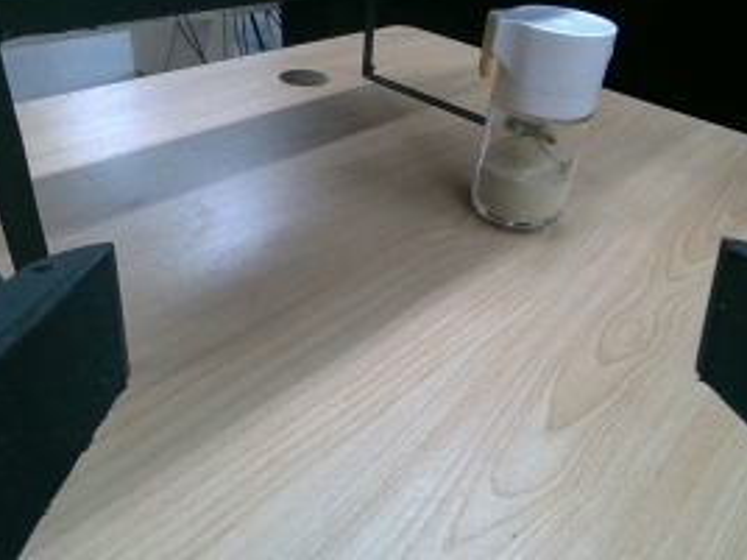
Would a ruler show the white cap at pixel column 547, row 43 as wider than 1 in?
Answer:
yes
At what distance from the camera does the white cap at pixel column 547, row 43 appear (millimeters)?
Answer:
378 mm
